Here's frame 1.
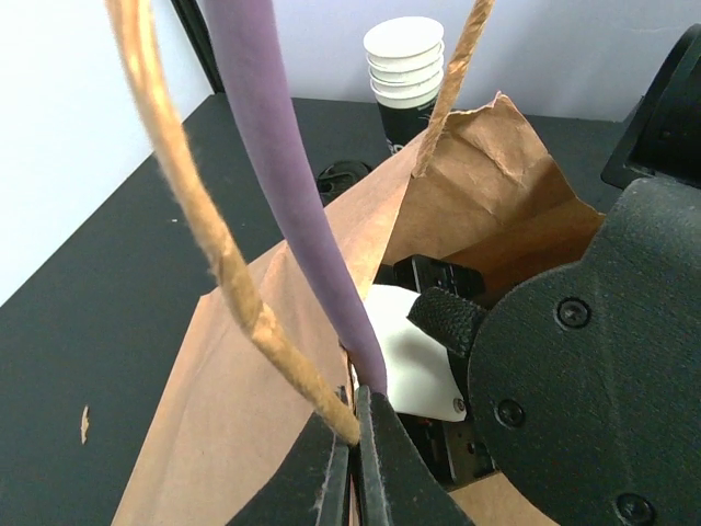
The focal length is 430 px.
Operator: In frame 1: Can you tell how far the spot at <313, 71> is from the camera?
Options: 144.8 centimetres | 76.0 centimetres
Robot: 76.0 centimetres
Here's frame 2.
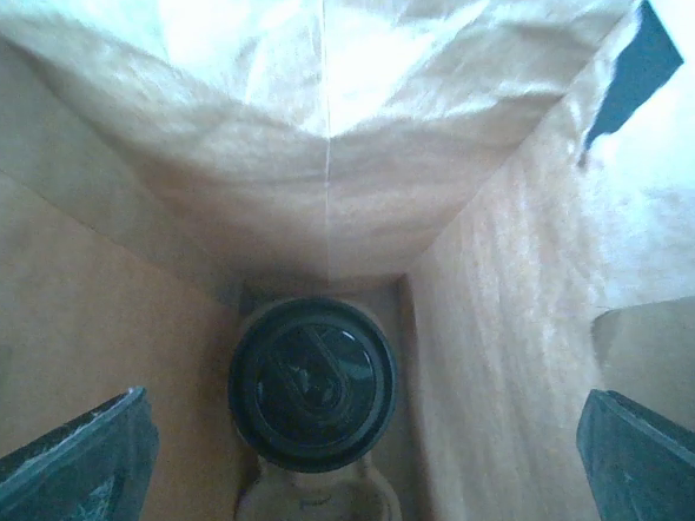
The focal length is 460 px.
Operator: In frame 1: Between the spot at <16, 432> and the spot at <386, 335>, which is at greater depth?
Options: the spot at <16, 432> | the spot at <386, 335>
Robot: the spot at <16, 432>
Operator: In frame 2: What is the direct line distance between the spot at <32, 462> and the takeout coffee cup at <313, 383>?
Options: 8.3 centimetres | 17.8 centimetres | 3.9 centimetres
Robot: 17.8 centimetres
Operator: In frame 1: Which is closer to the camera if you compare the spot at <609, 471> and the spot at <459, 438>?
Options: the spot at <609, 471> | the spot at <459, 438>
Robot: the spot at <609, 471>
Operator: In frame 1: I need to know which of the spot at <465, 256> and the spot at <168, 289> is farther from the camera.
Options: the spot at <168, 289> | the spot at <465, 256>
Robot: the spot at <168, 289>
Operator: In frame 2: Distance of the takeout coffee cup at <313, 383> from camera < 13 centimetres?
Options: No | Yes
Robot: No
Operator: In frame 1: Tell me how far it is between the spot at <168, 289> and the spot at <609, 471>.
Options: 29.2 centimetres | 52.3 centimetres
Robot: 52.3 centimetres
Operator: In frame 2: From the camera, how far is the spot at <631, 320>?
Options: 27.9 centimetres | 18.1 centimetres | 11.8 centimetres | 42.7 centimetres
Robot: 11.8 centimetres
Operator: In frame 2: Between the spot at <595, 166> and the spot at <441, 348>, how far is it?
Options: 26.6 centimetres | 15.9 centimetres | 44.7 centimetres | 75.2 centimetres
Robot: 15.9 centimetres
